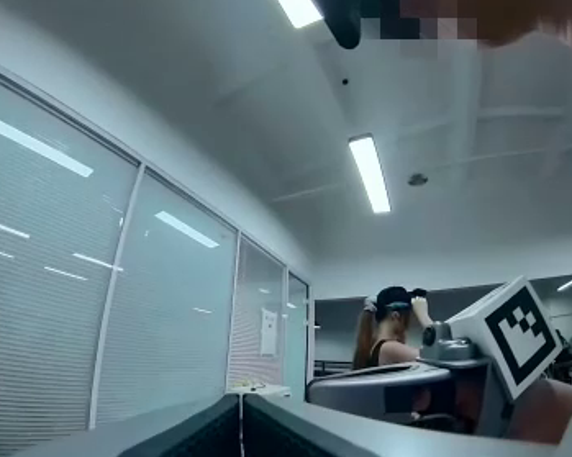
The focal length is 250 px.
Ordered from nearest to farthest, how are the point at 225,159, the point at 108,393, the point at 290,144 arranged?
the point at 108,393 < the point at 225,159 < the point at 290,144

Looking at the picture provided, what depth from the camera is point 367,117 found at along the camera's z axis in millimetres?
2879

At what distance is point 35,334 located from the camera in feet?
2.177

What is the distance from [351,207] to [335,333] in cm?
218.9

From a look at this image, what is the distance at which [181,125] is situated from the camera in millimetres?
1913

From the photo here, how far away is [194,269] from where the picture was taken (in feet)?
5.554

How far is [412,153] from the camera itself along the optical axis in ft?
10.834

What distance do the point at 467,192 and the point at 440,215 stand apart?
0.664 m

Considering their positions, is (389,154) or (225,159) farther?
(389,154)

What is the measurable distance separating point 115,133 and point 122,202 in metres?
0.454

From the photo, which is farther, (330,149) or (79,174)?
(330,149)

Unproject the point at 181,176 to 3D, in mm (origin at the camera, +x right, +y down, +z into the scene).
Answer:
(-776, -420, 1785)

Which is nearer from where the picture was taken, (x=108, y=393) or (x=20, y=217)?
(x=20, y=217)

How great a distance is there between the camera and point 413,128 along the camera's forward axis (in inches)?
117.40

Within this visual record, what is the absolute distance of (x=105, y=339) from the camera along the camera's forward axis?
0.963 meters

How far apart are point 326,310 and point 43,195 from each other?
4284 millimetres

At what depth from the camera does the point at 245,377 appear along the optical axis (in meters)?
1.940

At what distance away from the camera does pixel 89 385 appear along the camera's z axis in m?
0.804

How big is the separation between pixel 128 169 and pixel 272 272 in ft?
6.331

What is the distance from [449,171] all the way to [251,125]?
2.893 metres

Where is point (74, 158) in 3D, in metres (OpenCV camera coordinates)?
(-1.079, -0.428, 1.032)

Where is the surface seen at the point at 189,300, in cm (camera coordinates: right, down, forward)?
(-66.7, 49.1, 157.5)

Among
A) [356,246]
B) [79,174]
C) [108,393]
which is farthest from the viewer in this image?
[356,246]
